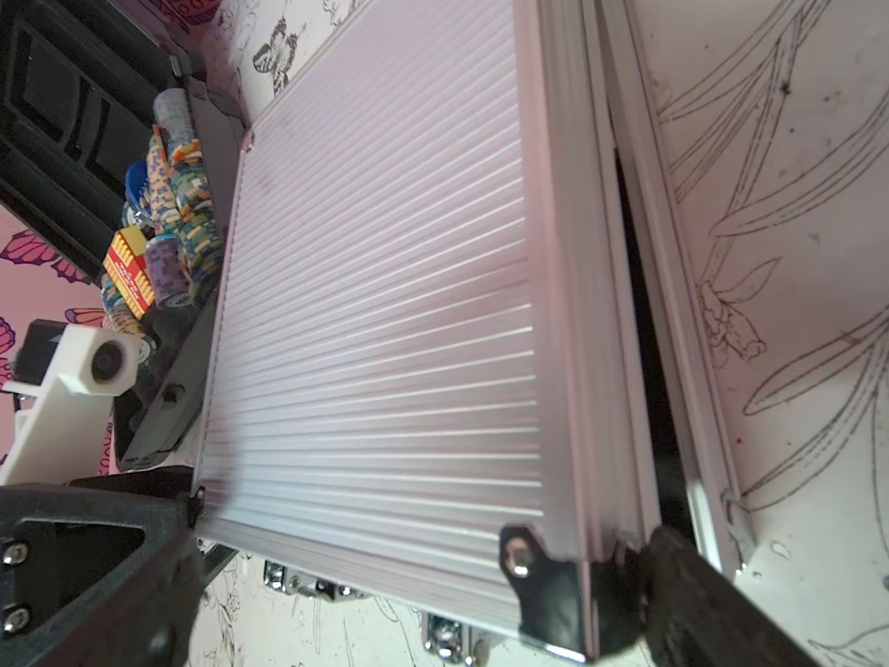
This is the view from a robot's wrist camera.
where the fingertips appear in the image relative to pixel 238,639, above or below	above
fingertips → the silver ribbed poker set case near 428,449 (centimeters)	3
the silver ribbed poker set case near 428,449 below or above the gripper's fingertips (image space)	above
